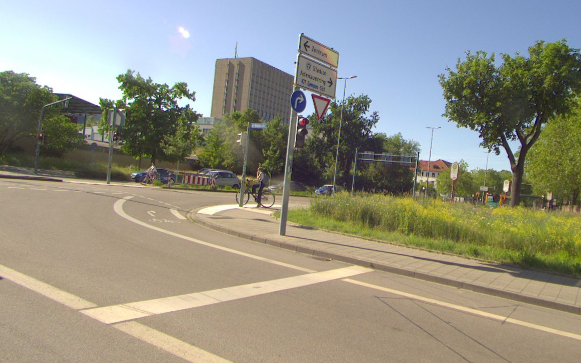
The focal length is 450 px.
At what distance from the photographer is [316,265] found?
912cm

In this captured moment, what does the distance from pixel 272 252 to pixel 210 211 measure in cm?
775

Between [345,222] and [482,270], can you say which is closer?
[482,270]

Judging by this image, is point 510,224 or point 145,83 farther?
point 145,83

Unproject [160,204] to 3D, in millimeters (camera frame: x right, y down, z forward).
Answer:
(-5001, 877, 17911)

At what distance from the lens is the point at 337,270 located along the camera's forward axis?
8773 mm

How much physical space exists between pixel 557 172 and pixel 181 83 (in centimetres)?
4666

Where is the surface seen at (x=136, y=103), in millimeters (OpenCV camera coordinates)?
(-17148, -8397, 52365)

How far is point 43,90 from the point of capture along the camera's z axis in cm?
4265

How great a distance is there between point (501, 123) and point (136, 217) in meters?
19.5

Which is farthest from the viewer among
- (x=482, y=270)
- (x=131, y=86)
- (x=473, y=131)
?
(x=131, y=86)

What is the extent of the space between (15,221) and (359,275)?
764 cm

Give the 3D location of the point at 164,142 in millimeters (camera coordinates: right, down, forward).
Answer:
(-12914, -3873, 47747)

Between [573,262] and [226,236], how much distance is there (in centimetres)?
886

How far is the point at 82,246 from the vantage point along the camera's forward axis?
8388 millimetres

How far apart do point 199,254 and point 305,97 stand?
212 inches

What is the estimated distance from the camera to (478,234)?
1264cm

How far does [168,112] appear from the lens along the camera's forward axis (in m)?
56.6

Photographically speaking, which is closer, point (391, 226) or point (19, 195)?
point (391, 226)

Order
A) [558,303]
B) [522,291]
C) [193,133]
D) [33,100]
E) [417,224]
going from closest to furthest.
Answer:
[558,303], [522,291], [417,224], [33,100], [193,133]

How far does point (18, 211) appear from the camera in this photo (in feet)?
39.7

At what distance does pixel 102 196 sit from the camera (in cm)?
1800

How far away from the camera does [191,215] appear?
15.8 meters
